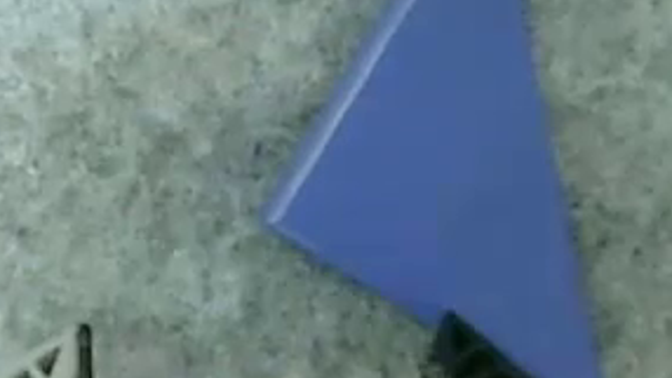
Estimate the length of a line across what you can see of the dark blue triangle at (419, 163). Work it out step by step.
Real size ≈ 3.2 cm
Opposite edges: (276, 194), (547, 137)
Size in the image = √((547 - 276)² + (194 - 137)²) = 277 px
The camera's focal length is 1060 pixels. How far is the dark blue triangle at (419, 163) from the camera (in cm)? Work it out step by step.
Depth = focal length × real size / size in the image = 1060 × 3.2 / 277 = 12.2 cm
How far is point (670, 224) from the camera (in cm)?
13.5
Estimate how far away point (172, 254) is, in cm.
13.0
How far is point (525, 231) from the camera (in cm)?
12.4
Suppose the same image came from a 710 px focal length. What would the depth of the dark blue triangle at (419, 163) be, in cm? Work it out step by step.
Depth = focal length × real size / size in the image = 710 × 3.2 / 277 = 8.2 cm
